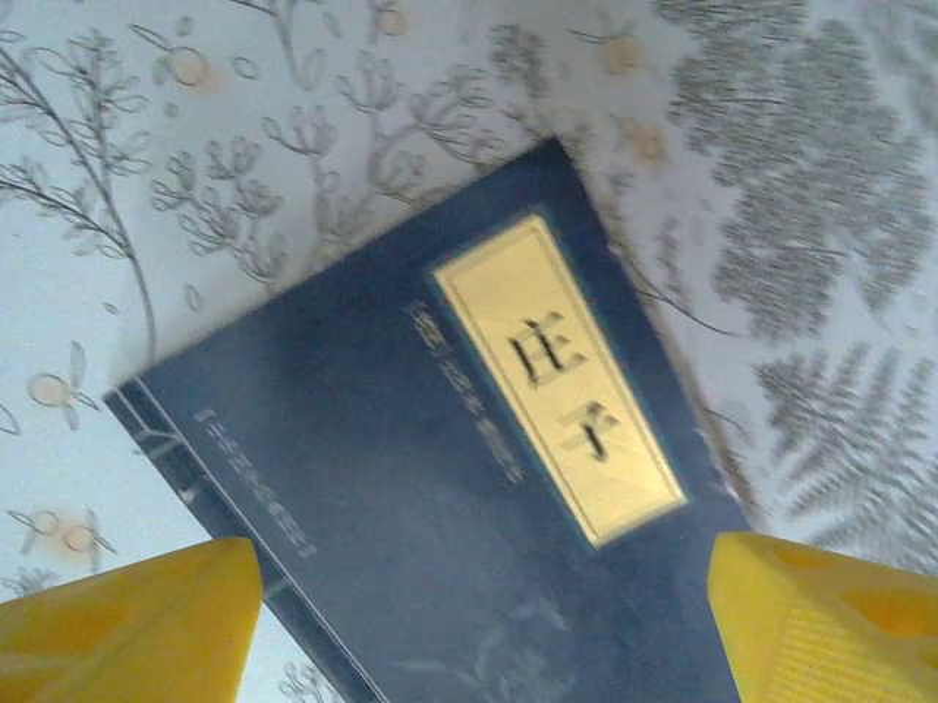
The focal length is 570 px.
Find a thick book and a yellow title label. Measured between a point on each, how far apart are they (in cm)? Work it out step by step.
Thick book: pixel (450, 443), depth ≈ 15.5 cm
Yellow title label: pixel (513, 293), depth ≈ 14.7 cm
Gap across the image ≈ 4.3 cm
Depth gap = 15.5 - 14.7 = 0.8 cm
Total distance = √(gap across the image² + depth gap²) = √(4.3² + 0.8²) = 4.4 cm
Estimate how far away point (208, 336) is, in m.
0.142
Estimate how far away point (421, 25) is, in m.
0.161
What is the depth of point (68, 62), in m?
0.137
